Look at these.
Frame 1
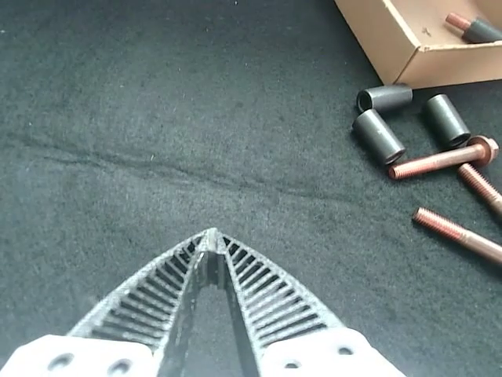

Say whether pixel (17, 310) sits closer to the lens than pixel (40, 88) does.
Yep.
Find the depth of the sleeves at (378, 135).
~214 mm.
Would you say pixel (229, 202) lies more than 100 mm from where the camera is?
Yep.
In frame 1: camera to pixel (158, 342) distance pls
~79 mm.
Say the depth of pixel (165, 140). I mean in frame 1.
~201 mm.
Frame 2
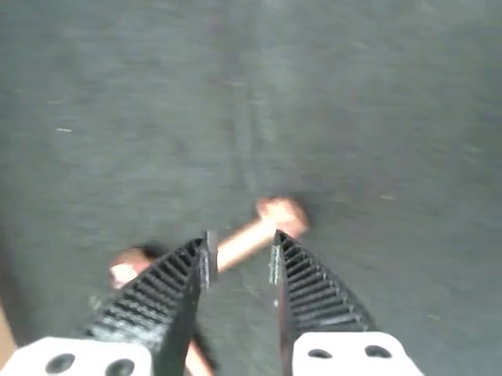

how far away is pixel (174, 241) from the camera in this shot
~163 mm.
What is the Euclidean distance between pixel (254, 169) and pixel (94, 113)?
~69 mm.
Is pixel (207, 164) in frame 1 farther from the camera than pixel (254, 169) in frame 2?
Yep.
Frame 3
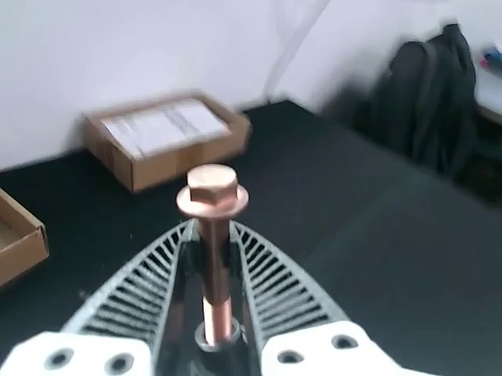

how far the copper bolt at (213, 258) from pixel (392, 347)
~239 mm.
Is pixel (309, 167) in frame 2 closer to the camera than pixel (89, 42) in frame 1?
Yep.
